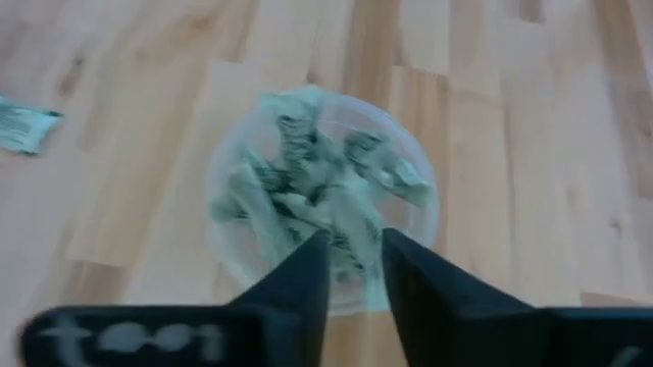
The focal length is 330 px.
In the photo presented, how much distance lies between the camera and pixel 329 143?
15.6cm

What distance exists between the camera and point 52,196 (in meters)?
0.18

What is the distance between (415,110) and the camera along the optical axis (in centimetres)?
23.8

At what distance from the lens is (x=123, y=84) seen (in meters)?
0.22

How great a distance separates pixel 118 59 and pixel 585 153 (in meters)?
0.34

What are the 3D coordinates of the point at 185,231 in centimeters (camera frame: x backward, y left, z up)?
(-18.7, 8.2, -2.5)

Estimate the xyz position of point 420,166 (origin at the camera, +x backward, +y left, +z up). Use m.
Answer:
(-0.158, -0.044, 0.010)

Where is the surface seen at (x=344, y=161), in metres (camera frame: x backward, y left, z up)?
(-0.151, -0.007, 0.012)

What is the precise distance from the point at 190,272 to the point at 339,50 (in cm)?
18.5

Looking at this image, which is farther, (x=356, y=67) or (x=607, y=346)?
(x=356, y=67)

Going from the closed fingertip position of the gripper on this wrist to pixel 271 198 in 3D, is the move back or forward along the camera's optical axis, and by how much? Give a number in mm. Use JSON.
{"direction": "forward", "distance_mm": 32}

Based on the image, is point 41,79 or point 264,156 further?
point 41,79

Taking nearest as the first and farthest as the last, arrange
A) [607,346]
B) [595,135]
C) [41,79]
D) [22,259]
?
[607,346] → [22,259] → [41,79] → [595,135]

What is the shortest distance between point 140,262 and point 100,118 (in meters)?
0.10

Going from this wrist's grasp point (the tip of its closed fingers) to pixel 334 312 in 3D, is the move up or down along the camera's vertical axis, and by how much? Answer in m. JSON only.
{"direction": "down", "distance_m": 0.032}

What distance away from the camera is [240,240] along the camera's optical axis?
13.8 cm

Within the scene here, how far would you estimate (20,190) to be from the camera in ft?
0.60

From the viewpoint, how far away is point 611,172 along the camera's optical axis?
23.9 centimetres

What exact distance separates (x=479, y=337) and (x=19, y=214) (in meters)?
0.23

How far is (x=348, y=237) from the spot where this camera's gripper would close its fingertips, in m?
0.03

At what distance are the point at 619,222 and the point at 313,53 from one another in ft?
0.81

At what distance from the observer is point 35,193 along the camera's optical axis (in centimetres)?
18.4

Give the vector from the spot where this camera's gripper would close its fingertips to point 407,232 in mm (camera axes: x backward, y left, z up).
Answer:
(-46, -27, -2)

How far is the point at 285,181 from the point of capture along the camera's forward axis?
0.14m

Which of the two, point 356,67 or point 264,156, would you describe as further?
point 356,67

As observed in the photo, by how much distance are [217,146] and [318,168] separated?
0.299ft

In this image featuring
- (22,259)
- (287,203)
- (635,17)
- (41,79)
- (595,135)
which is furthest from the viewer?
(635,17)
